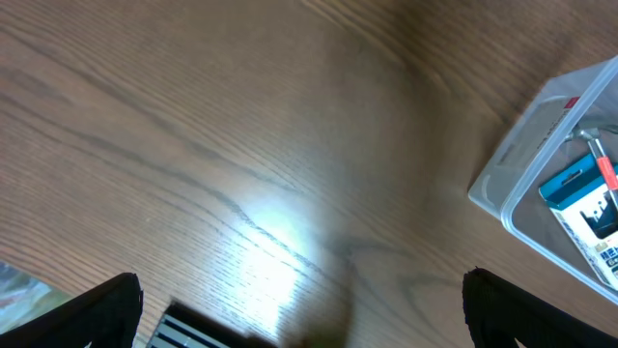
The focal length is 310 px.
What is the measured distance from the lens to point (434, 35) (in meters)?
0.342

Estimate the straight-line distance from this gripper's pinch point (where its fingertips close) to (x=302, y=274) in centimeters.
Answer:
30.1

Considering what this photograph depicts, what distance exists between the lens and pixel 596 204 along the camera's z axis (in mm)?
338

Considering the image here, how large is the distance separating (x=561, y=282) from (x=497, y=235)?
0.331ft

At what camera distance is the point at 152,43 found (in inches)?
13.82

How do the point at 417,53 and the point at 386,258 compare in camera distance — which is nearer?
the point at 417,53

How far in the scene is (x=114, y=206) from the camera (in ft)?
1.239

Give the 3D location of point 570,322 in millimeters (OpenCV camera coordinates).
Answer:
(53, 30, 63)

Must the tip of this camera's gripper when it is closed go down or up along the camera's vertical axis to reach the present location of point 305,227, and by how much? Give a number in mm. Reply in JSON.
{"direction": "down", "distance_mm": 29}

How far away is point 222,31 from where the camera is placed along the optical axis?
34.7 cm

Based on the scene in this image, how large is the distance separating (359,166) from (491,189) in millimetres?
138

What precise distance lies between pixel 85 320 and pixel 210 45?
0.336m

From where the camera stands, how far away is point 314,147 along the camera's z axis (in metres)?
0.362

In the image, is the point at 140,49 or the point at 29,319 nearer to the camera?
the point at 140,49

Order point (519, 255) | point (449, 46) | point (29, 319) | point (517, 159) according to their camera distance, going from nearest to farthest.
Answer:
1. point (517, 159)
2. point (449, 46)
3. point (519, 255)
4. point (29, 319)

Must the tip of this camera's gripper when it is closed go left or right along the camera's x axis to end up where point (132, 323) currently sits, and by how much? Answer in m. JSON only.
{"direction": "left", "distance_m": 0.051}

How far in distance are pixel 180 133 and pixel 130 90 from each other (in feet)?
0.244

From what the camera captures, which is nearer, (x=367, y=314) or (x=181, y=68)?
(x=181, y=68)

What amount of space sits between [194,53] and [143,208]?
19.2cm

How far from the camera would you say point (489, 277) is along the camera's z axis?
0.085 metres

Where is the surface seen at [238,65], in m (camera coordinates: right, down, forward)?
(-0.082, -0.123, 0.352)

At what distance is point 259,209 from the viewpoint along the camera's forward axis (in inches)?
14.70

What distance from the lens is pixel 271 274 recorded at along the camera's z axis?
0.384 m

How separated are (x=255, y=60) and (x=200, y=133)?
10.5 cm

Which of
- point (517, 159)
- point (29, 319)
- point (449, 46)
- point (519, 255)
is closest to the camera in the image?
point (517, 159)

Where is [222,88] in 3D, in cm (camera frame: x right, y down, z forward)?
(-10.0, -9.8, 35.6)

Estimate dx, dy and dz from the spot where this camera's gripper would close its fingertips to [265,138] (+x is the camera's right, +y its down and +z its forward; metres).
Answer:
(-0.052, -0.075, 0.267)
